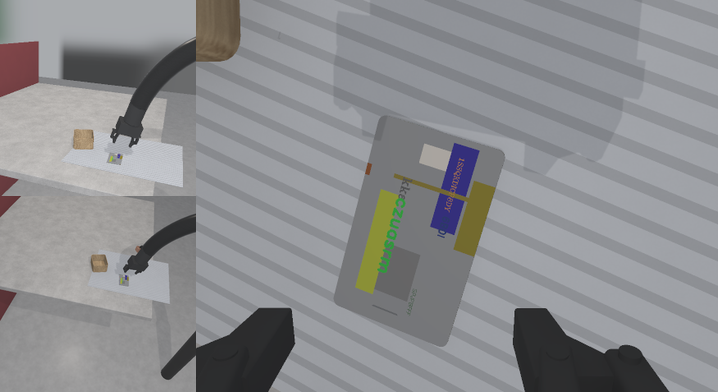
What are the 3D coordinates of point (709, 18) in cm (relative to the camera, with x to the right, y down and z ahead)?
(8.5, -6.0, 14.1)

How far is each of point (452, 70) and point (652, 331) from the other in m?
0.125

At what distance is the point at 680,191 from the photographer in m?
0.150

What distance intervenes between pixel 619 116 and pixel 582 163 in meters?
0.021

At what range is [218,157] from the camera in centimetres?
19.0

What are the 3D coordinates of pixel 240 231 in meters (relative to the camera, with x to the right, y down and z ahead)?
(-0.100, 0.016, 0.192)

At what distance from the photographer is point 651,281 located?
155 mm

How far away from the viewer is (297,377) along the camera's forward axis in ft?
0.639

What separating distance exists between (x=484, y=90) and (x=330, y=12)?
0.072 metres

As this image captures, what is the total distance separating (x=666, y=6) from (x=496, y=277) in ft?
0.380

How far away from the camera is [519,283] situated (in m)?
0.166

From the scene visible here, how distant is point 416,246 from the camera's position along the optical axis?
0.173 m

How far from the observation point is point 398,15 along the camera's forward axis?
164 mm

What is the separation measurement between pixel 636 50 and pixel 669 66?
0.041ft

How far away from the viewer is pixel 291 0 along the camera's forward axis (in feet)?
0.569

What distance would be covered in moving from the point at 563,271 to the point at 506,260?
0.88 inches

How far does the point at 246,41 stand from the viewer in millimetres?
180

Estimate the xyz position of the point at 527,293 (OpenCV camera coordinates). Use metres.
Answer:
(0.028, 0.039, 0.166)
